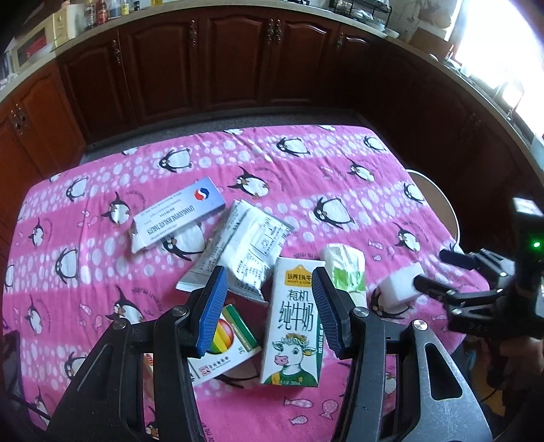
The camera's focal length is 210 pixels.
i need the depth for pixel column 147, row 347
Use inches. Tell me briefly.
In camera coordinates, pixel column 147, row 347 has a depth of 2.4 inches.
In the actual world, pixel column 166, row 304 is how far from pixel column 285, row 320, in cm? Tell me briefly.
Measured in 3D, the distance from pixel column 166, row 304 to pixel column 285, row 320 is 12.3 centimeters.
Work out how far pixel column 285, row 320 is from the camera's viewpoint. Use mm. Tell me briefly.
In this image, the depth of pixel column 285, row 320 is roughly 161 millimeters.
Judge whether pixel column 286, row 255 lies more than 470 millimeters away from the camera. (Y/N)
N
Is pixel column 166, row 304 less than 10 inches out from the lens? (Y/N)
Y
